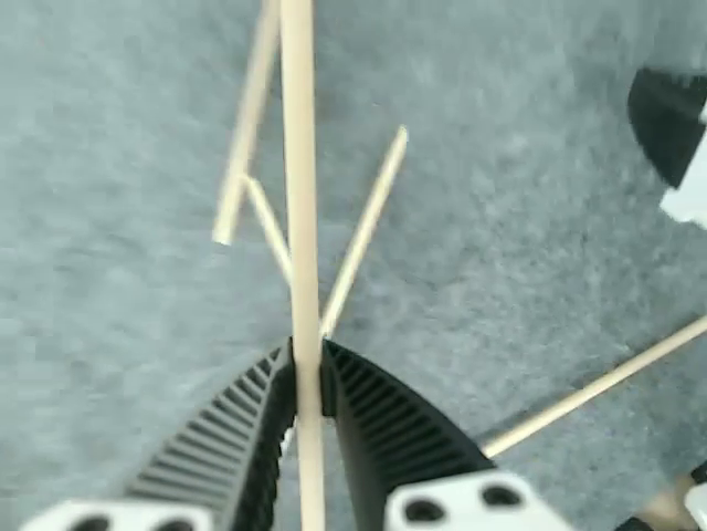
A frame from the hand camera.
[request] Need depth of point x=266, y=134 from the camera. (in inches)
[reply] 9.4 inches
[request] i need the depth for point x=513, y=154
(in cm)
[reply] 23.6 centimeters
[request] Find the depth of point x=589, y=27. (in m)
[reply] 0.228 meters
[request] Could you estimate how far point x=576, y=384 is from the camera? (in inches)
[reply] 9.6 inches
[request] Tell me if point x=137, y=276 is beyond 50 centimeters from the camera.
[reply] no
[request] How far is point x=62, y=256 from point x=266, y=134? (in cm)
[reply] 11.7 centimeters
